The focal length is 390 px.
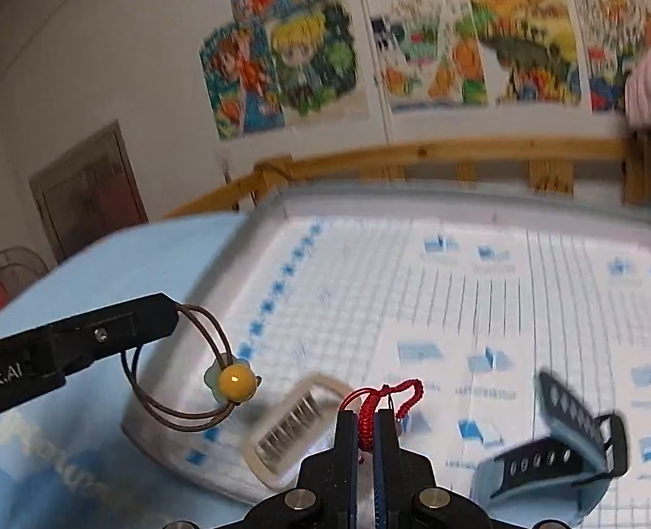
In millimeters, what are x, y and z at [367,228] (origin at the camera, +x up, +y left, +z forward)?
(31, -35, 331)

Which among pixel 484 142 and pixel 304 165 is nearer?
pixel 484 142

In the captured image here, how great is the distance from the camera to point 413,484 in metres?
0.079

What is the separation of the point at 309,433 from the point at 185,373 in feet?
0.361

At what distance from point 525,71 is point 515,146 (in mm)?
213

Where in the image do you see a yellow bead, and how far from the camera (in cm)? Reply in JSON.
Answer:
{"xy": [236, 382], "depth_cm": 17.1}

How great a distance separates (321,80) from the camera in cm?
103.0

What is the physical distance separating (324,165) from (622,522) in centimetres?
107.0

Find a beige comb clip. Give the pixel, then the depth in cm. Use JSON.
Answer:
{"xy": [292, 434], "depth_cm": 17.8}

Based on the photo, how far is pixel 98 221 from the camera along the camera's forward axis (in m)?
1.622

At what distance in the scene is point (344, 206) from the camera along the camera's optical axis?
0.345 m

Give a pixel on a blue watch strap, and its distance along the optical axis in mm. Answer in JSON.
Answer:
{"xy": [551, 453], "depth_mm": 113}

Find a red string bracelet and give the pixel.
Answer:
(387,391)

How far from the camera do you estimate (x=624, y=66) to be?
697mm

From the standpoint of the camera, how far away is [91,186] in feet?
5.072

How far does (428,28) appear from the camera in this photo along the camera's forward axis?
866 millimetres

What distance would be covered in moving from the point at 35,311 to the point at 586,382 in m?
0.517

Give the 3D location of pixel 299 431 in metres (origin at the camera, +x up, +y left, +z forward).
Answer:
(-0.081, 0.014, 0.179)

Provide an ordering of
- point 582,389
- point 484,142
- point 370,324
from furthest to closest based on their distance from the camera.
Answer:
point 484,142
point 370,324
point 582,389

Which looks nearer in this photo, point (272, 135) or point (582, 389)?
point (582, 389)

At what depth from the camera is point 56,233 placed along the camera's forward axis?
181.0 centimetres
